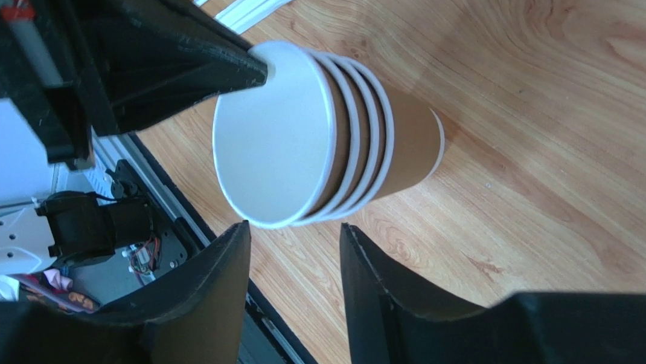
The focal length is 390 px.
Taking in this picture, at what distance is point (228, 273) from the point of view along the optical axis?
9.8 cm

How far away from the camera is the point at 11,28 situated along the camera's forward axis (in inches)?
4.14

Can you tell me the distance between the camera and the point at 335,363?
38.7cm

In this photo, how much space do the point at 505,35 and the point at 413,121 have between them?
98 mm

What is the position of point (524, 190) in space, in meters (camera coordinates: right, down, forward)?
(0.133, 0.006, 0.268)

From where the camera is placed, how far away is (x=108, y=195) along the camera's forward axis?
60.5cm

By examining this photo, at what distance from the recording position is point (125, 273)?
0.618 meters

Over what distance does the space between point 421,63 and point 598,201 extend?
145 mm

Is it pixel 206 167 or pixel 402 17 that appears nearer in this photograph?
pixel 402 17

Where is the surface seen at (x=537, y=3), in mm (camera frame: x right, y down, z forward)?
(131, -109, 248)

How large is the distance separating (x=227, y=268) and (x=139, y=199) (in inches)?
19.37

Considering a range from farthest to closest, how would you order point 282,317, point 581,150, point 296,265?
point 282,317, point 296,265, point 581,150

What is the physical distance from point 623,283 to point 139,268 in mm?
569

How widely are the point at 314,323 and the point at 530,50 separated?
0.990ft

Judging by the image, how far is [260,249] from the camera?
16.81 inches

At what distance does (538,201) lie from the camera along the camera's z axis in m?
0.264

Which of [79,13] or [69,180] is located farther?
[69,180]

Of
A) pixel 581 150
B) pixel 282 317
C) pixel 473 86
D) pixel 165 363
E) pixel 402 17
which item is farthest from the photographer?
pixel 282 317

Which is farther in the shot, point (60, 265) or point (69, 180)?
point (69, 180)

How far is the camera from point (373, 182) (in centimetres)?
19.6

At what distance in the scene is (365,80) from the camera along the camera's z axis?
0.189m

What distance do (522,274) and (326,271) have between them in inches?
6.66

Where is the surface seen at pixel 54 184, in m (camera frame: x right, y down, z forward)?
(-0.552, 0.004, 0.756)
